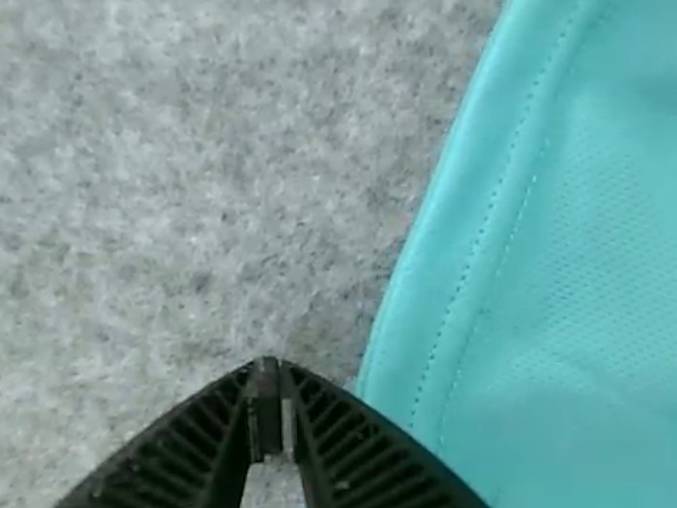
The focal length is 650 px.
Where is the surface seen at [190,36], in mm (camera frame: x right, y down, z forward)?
(-27, -40, 119)

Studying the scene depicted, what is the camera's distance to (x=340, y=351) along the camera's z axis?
0.421 feet

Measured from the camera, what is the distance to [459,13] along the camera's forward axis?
125 mm

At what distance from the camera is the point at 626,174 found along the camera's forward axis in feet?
0.41

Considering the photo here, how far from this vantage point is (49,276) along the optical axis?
120 mm

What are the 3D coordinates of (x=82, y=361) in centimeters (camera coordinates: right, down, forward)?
(-4.9, 2.1, 12.3)

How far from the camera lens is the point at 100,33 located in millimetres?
117

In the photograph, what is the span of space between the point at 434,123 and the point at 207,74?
4.4cm

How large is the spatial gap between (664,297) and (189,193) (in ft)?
0.30

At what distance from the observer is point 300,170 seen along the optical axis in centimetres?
12.4

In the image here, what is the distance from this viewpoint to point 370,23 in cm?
12.3

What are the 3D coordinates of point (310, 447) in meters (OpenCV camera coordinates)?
(-0.004, 0.030, 0.099)

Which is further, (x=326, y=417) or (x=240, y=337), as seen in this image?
(x=240, y=337)

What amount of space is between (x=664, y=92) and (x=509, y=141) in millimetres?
30

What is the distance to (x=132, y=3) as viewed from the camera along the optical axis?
0.12m

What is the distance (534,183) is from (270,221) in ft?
0.16

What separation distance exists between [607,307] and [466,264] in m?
0.03

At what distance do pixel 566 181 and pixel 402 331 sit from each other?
0.134 feet

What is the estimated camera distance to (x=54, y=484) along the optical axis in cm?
12.5
